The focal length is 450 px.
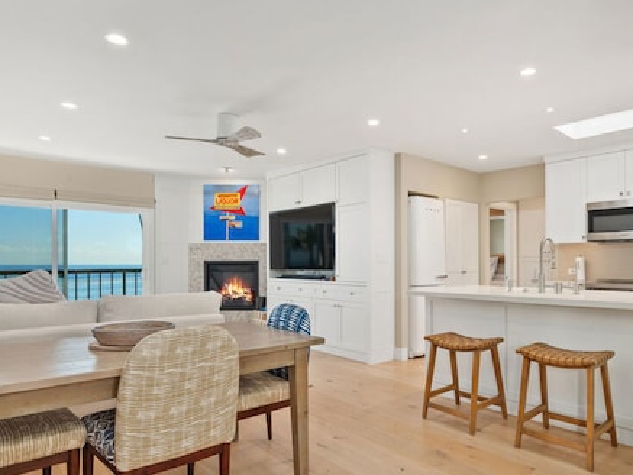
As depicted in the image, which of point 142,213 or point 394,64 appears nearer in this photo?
point 394,64

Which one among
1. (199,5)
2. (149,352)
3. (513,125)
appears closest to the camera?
(149,352)

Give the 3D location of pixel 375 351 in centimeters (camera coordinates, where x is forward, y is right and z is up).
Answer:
(484, 67, -127)

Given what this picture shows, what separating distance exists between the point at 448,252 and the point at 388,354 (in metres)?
1.55

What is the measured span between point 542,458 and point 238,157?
4.53m

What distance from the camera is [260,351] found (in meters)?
2.07

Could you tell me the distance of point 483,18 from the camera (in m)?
2.29

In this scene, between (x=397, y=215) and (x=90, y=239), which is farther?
(x=90, y=239)

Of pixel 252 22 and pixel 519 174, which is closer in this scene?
pixel 252 22

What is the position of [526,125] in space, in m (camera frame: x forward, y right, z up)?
(4.01, 1.95, 1.04)

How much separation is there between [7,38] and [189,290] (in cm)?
459

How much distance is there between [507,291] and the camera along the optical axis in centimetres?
325

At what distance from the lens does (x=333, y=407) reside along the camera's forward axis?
3.40 metres

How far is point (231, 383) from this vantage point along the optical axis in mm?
1893

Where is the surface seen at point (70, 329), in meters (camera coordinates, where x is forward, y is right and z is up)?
(2.87, -1.48, -0.57)

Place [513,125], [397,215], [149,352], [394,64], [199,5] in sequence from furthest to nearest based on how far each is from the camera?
[397,215] → [513,125] → [394,64] → [199,5] → [149,352]

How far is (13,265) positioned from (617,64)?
7018 mm

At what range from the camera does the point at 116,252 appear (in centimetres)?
701

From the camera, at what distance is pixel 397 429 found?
9.55ft

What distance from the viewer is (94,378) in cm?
169

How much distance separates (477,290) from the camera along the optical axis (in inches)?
137

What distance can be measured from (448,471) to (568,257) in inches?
158

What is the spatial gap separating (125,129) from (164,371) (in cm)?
351
